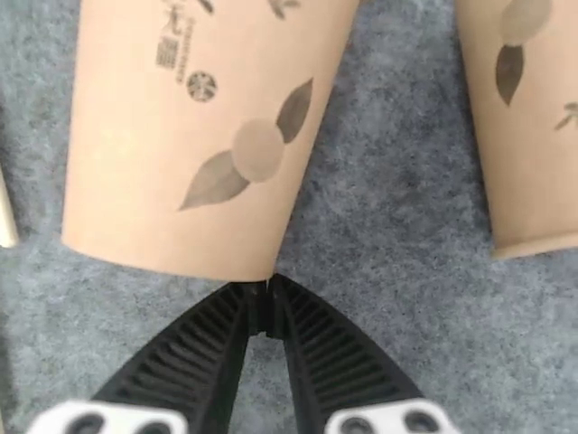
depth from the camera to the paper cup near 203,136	3.4 inches.
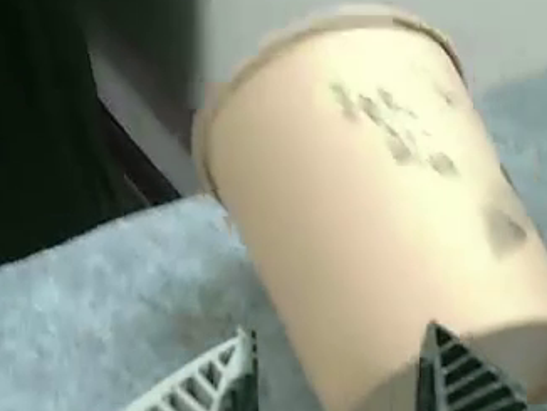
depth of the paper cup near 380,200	5.5 inches.
